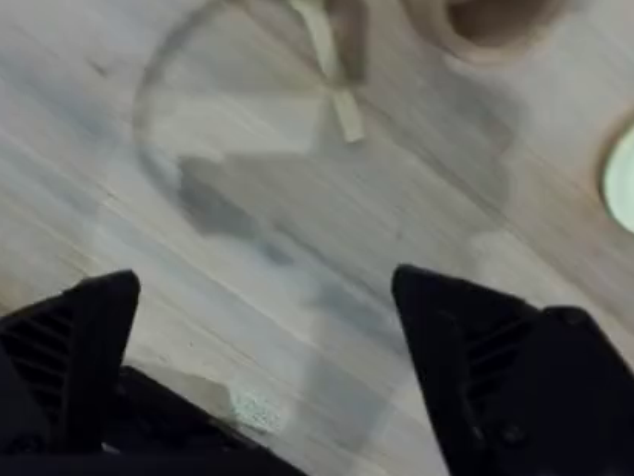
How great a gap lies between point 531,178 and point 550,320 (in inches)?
8.62

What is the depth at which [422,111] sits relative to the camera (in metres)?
0.33

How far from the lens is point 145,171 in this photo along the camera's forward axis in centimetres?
33.6

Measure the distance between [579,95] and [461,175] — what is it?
74mm

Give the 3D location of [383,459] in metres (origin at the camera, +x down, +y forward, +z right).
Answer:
(0.173, 0.443, 0.051)

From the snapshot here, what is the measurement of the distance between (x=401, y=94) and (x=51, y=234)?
236 mm

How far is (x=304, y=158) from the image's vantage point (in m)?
0.34

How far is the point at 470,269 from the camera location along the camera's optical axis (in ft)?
1.22

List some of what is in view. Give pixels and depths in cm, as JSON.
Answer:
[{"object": "wooden fork", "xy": [320, 42], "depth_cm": 30.5}]

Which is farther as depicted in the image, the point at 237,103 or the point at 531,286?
the point at 531,286

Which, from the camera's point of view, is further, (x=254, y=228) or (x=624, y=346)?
(x=624, y=346)

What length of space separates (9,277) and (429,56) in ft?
0.99

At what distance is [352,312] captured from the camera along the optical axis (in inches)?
15.10

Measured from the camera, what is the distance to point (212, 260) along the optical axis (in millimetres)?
364

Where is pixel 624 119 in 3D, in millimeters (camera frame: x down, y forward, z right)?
(-67, 332, 170)

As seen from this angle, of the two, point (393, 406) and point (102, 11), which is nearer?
point (102, 11)

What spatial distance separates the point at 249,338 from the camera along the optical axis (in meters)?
0.39

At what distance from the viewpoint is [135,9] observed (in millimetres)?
298
